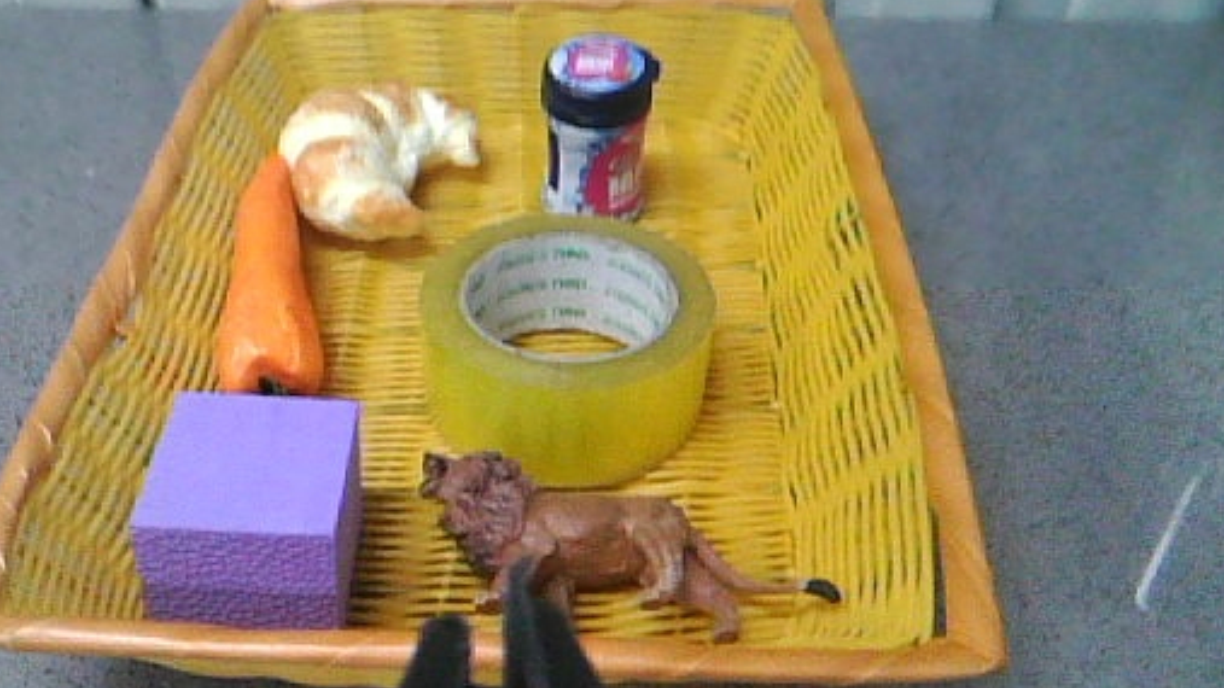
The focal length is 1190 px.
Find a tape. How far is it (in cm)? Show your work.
Pixel: (587, 418)
Edges: (426, 351), (708, 351)
Span in the image = 708 - 426 = 282 px
Real span ≈ 10.0 cm
Distance = focal length · real span / span in the image = 1190 · 10.0 / 282 = 42.2 cm
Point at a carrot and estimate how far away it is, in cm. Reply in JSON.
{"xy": [266, 339], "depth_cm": 44.5}
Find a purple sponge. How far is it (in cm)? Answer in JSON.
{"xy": [249, 508], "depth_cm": 34.7}
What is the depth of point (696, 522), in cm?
42.1
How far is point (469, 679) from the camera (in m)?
0.098
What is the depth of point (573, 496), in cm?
39.0
